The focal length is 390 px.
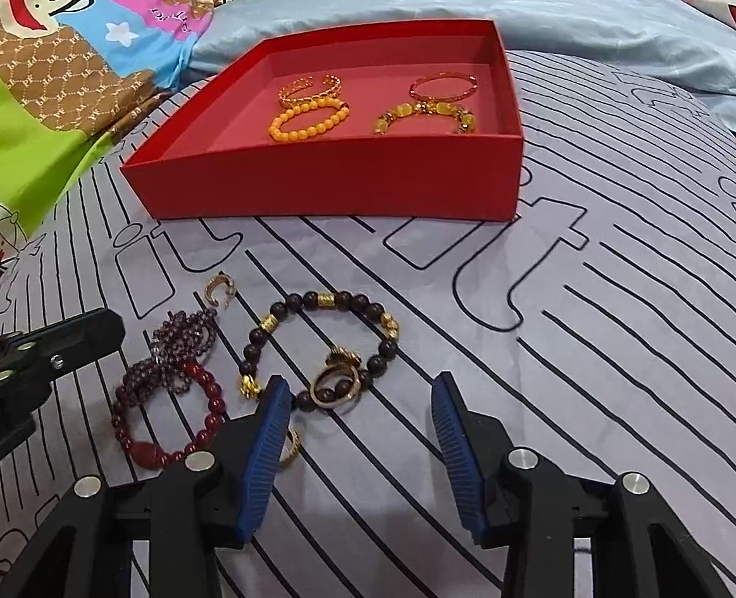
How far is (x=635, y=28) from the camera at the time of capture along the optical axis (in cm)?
32.9

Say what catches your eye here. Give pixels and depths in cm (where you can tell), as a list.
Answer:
- red cardboard tray (335, 181): 19.1 cm
- red bead bracelet (208, 409)
- purple bead bracelet (170, 364)
- dark bead bracelet (322, 345)
- grey lined bedsheet (613, 371): 13.5 cm

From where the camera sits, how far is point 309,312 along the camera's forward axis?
0.180 meters

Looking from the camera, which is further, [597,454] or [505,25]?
[505,25]

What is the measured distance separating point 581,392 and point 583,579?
0.072 metres

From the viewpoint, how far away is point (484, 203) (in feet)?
0.599

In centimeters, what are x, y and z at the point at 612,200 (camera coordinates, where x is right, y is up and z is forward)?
(14.1, 5.6, 18.9)

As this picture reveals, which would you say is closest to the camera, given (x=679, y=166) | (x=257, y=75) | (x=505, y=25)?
(x=679, y=166)

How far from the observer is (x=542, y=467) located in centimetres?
7.4

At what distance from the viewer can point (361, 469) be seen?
0.134 metres

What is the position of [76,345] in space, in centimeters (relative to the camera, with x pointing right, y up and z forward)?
(-10.8, -1.8, 11.5)

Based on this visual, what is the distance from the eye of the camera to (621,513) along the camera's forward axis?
58mm

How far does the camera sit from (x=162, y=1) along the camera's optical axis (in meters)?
0.518

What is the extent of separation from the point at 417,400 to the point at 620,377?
8.4 cm

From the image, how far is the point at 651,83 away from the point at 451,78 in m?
0.226

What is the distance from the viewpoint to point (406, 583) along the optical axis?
0.347ft

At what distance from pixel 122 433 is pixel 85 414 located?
0.035m

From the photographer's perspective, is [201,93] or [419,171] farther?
[201,93]
